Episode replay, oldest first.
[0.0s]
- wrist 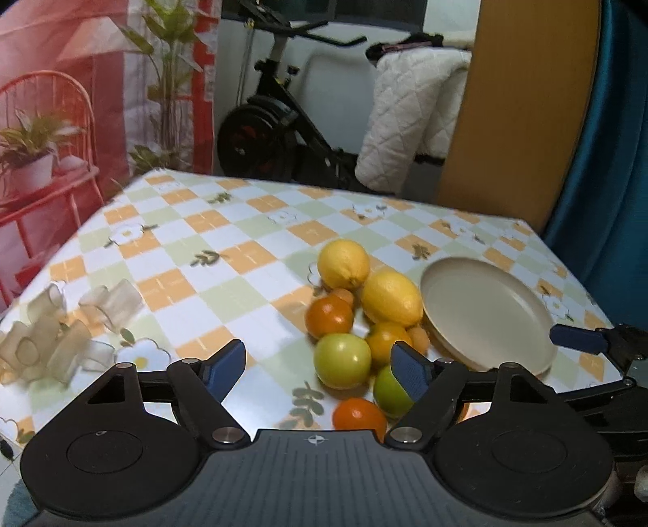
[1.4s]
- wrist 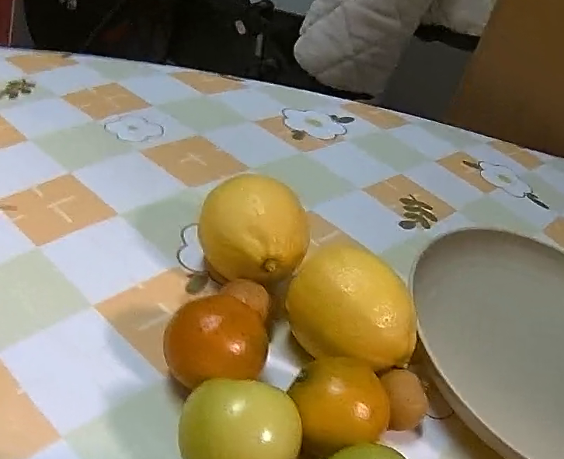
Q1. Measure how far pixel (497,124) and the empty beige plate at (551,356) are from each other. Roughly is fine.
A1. Approximately 48 cm.

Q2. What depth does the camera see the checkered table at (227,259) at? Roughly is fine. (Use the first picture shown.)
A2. Approximately 36 cm.

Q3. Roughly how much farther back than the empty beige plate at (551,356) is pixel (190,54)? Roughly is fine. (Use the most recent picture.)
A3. Approximately 93 cm.

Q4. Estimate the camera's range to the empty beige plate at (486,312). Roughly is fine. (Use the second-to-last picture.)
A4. Approximately 33 cm.

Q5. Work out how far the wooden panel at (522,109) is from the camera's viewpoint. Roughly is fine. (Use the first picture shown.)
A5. Approximately 50 cm.

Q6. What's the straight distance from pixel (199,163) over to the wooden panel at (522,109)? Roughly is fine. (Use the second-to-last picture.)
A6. Approximately 109 cm.

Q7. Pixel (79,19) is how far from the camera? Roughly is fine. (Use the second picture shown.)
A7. Approximately 126 cm.

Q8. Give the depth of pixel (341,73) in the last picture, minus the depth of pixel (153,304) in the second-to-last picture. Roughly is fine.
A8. 61 cm.

